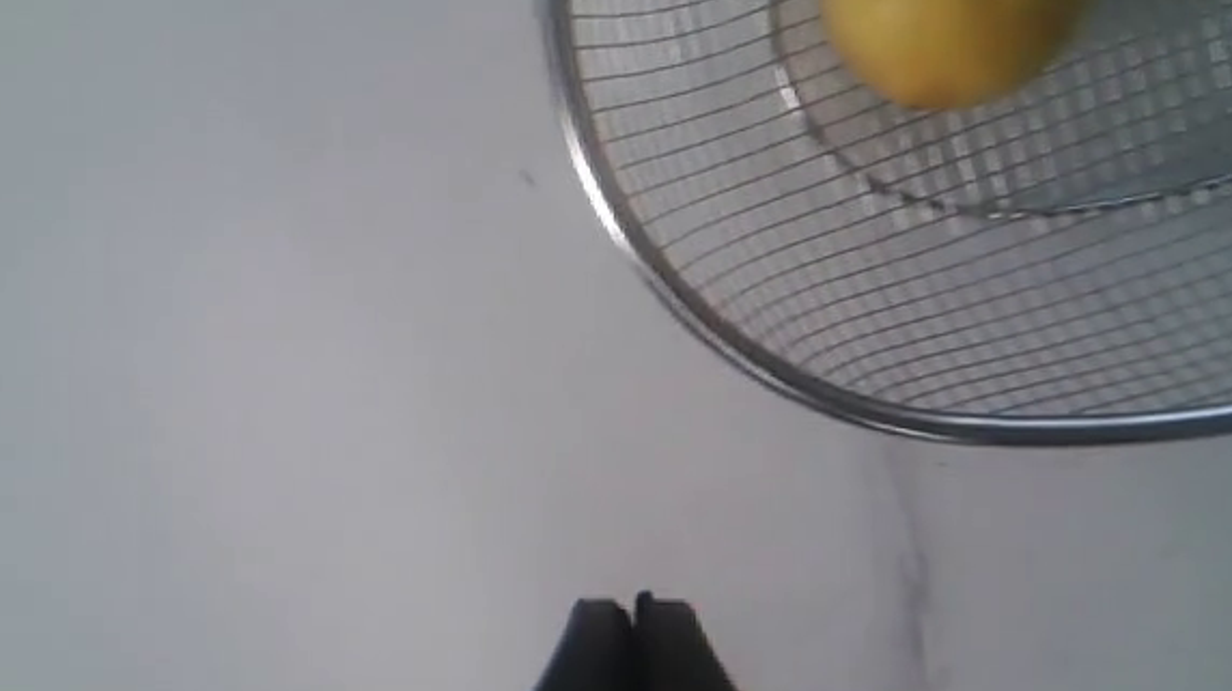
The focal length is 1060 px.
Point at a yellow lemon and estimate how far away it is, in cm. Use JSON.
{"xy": [948, 18], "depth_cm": 20.7}
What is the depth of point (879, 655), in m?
0.301
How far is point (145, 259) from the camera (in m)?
0.287
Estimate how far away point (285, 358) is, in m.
0.292
